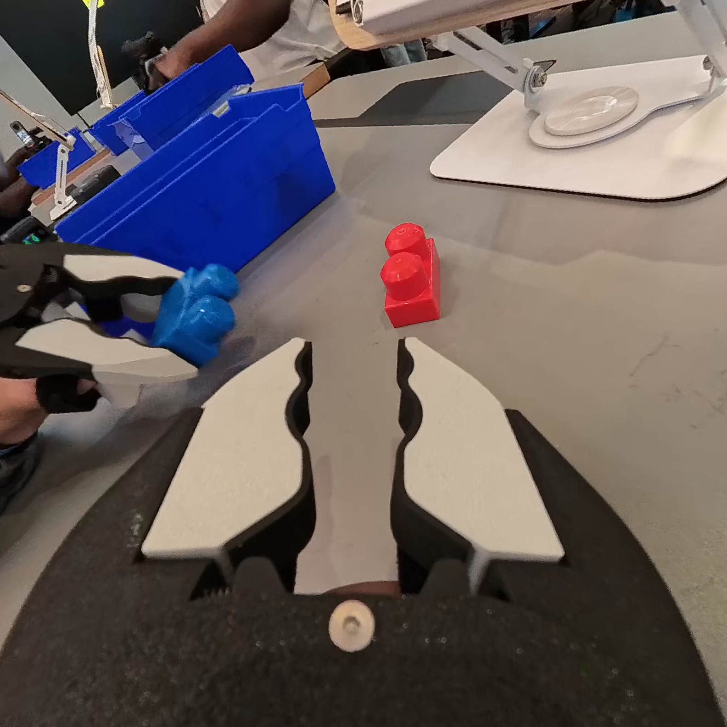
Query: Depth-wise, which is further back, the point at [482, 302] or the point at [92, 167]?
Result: the point at [92, 167]
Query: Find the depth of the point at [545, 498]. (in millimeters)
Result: around 71 millimetres
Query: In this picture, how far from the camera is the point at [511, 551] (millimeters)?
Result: around 62 millimetres
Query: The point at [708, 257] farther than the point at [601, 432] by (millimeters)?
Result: around 31 millimetres
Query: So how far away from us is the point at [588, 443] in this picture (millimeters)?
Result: around 159 millimetres
